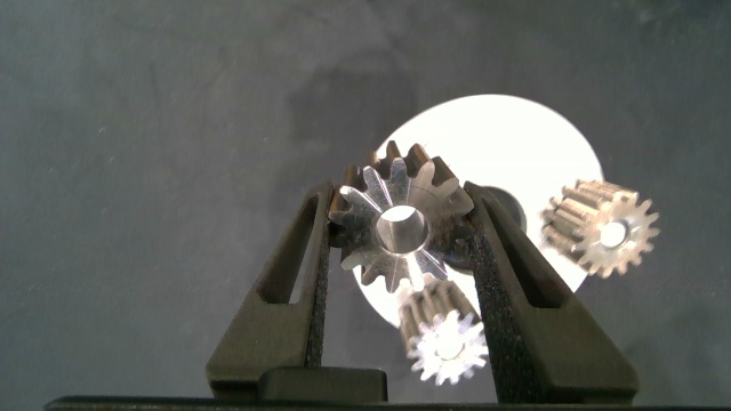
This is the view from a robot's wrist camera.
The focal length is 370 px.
<question>Where along the depth axis is the smaller gear located at (377, 247), counting from the camera? Give it in cm.</question>
<answer>10.9 cm.</answer>
<question>Give an estimate of the distance between the smaller gear located at (377, 247) and the white round plate located at (537, 126). Give it in cm.</question>
<answer>12.0 cm.</answer>
<question>Give me the range from the camera to the spot at (707, 172). Give it in cm.</question>
<answer>20.4 cm.</answer>
<question>Say which is more distant from the camera: the white round plate located at (537, 126) or the spot at (307, 268).</question>
<answer>The white round plate located at (537, 126).</answer>
<question>Using depth, how far is the spot at (496, 42) from the spot at (578, 110)? Give it in cm.</question>
<answer>5.6 cm.</answer>
